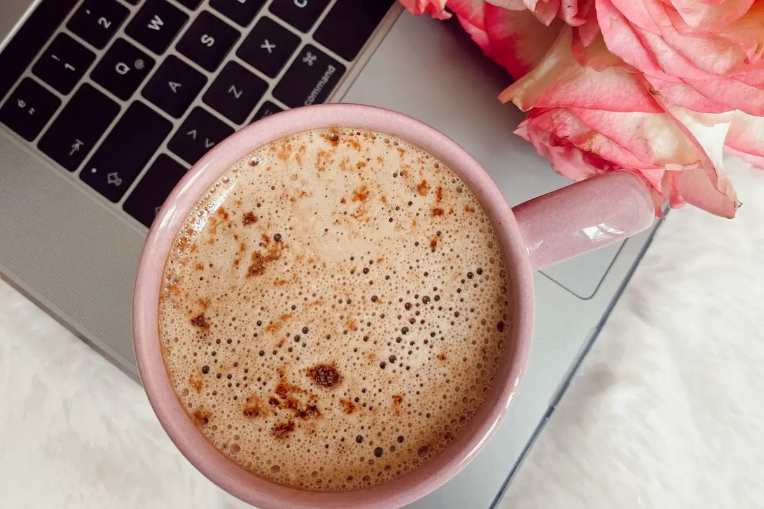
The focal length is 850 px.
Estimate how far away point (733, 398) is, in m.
0.278
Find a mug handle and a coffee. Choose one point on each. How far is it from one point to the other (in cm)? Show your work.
Mug handle: pixel (584, 217), depth ≈ 20.4 cm
Coffee: pixel (333, 308), depth ≈ 22.2 cm
Difference in the image plane ≈ 6.5 cm
Depth difference = 22.2 - 20.4 = 1.8 cm
Straight-line distance = sqrt(difference in the image plane^2 + depth difference^2) = sqrt(6.5^2 + 1.8^2) = 6.7 cm
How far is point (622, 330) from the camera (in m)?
0.280
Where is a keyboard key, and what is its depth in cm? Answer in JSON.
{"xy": [125, 151], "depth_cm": 25.0}
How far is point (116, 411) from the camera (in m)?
0.277
